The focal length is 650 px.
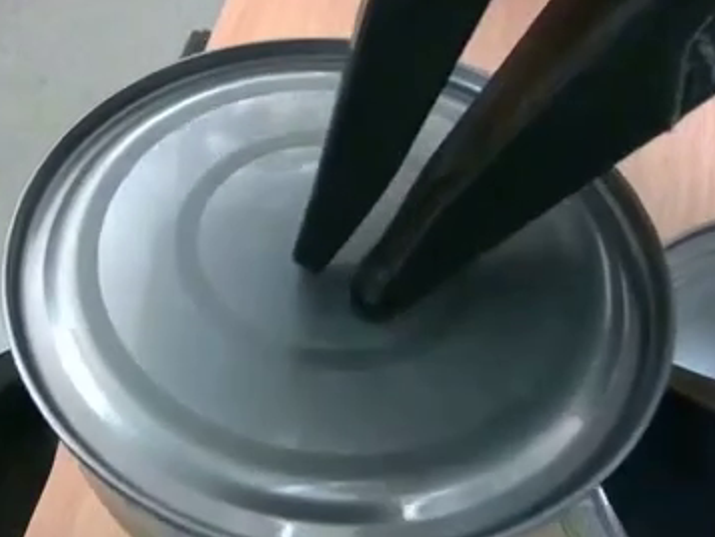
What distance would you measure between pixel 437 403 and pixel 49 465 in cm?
6.0

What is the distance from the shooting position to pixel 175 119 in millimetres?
94

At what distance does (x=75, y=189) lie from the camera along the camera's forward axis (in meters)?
0.086

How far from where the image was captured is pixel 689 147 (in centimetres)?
17.9

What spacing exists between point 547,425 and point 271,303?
35mm

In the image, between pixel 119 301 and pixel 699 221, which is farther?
pixel 699 221

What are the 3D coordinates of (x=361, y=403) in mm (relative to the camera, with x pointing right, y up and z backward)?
(0, -15, -76)

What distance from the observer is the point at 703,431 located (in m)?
0.084

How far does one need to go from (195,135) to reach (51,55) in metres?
1.526

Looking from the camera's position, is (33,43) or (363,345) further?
(33,43)

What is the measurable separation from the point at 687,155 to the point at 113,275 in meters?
0.154

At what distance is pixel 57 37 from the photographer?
1.397 metres

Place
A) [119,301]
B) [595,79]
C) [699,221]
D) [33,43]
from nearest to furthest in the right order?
[595,79] → [119,301] → [699,221] → [33,43]

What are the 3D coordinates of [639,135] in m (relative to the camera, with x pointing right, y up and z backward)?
(0.025, 0.012, -0.061)

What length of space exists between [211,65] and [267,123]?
0.047ft

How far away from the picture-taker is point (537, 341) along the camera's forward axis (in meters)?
0.082

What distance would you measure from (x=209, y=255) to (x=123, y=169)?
0.019m

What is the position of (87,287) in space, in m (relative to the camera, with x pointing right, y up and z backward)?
(-0.035, -0.002, -0.079)

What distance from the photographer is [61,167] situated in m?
0.088

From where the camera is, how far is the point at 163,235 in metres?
0.084

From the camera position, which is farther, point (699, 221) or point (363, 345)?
point (699, 221)

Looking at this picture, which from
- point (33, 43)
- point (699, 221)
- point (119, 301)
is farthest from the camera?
point (33, 43)

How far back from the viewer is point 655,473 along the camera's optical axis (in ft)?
0.303
